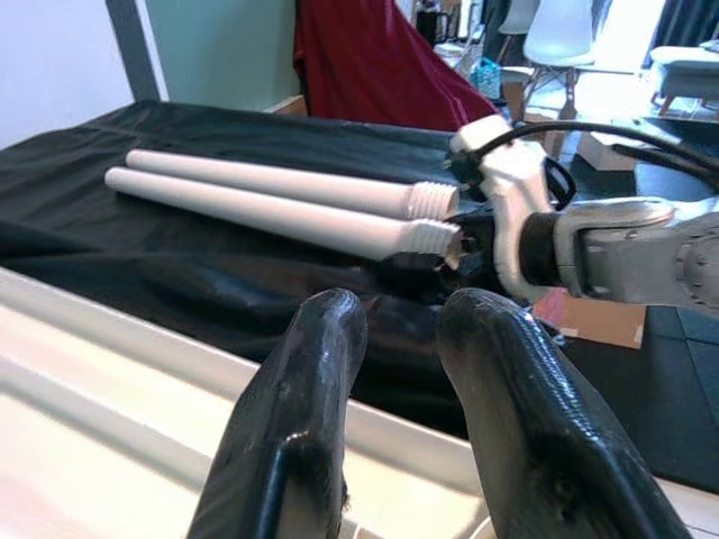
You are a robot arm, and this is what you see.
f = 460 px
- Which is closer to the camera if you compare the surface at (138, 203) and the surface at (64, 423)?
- the surface at (64, 423)
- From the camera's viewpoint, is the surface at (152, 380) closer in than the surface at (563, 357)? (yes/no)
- no
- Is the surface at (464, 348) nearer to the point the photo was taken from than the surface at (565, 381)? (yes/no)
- no
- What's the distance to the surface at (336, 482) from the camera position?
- about 6.4 centimeters
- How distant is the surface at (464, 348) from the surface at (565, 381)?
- about 2.4 centimeters
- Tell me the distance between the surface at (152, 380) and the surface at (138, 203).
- about 26.2 centimeters
